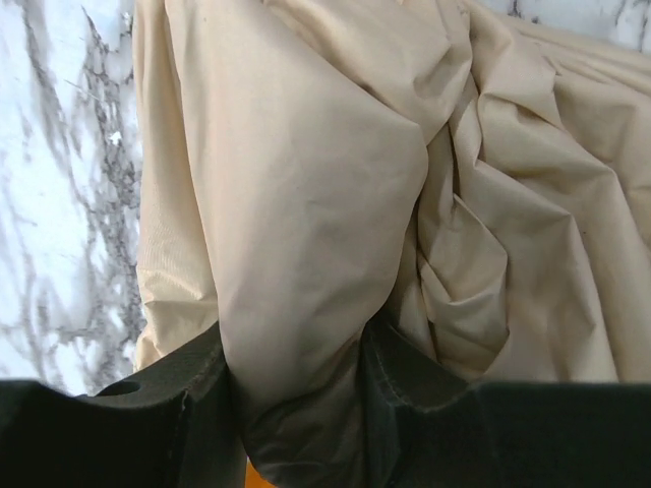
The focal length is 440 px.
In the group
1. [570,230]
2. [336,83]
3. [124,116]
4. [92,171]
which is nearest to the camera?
[336,83]

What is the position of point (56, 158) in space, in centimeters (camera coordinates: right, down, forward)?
(-15.4, -4.9, 25.1)

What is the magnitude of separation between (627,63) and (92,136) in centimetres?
22.9

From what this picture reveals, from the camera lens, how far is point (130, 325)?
0.854 feet

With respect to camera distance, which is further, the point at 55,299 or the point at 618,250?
the point at 55,299

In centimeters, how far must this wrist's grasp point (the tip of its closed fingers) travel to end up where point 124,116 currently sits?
13.4

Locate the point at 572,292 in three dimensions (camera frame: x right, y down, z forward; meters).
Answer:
(0.053, 0.010, 0.094)

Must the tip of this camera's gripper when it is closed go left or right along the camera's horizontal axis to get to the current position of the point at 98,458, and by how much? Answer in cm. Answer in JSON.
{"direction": "left", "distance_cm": 1.9}

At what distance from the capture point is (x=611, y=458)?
30 mm

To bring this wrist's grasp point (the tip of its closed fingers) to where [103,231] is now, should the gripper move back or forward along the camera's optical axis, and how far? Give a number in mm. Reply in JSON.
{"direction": "forward", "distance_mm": 98}

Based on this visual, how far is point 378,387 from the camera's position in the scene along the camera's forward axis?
0.253 ft

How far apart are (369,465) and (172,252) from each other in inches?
2.67

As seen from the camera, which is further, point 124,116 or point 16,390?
point 124,116

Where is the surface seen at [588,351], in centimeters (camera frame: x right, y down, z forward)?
(5.6, 2.3, 9.2)

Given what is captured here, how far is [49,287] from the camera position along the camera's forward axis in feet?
1.00

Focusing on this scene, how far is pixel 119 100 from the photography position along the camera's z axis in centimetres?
20.8

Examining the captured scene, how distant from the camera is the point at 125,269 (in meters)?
0.25

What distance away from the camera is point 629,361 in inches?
3.56

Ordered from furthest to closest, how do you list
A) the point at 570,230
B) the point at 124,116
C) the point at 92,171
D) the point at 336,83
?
the point at 92,171 → the point at 124,116 → the point at 570,230 → the point at 336,83

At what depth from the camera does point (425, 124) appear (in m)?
0.08

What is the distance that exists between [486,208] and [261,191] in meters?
0.05

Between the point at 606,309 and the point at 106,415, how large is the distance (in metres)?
0.10

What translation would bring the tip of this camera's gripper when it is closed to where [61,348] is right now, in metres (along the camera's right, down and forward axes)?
(-0.188, 0.056, 0.173)

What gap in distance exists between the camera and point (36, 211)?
28.2cm

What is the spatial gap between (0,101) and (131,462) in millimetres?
297

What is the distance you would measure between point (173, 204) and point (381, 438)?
69 millimetres
